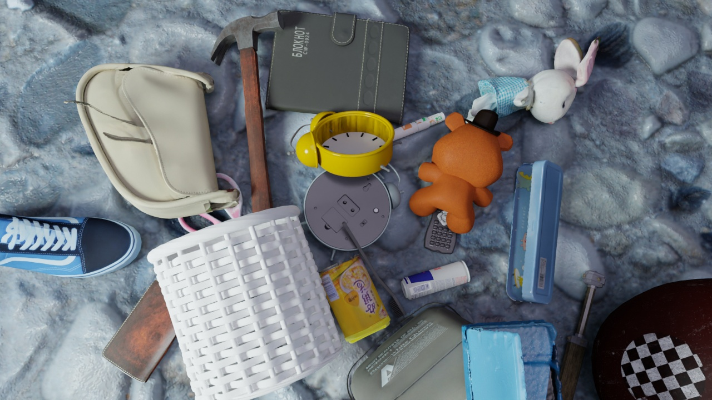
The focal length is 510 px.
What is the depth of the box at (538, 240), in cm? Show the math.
Edge pixels: (541, 161), (528, 301)
Real size ≈ 20.9 cm
Size in pixels = √((541 - 528)² + (301 - 161)²) = 141 px
Distance = focal length · real size / size in pixels = 510 · 20.9 / 141 = 75.6 cm
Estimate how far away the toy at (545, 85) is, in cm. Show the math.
Edge pixels: (467, 118), (597, 53)
Real size ≈ 21.5 cm
Size in pixels = √((597 - 467)² + (118 - 53)²) = 145 px
Distance = focal length · real size / size in pixels = 510 · 21.5 / 145 = 75.6 cm
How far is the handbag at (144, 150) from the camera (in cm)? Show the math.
Edge pixels: (83, 75), (236, 204)
Real size ≈ 27.1 cm
Size in pixels = √((236 - 83)² + (204 - 75)²) = 200 px
Distance = focal length · real size / size in pixels = 510 · 27.1 / 200 = 69.1 cm
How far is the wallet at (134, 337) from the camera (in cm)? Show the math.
Edge pixels: (158, 283), (104, 358)
Real size ≈ 12.7 cm
Size in pixels = √((158 - 104)² + (358 - 283)²) = 92 px
Distance = focal length · real size / size in pixels = 510 · 12.7 / 92 = 70.4 cm
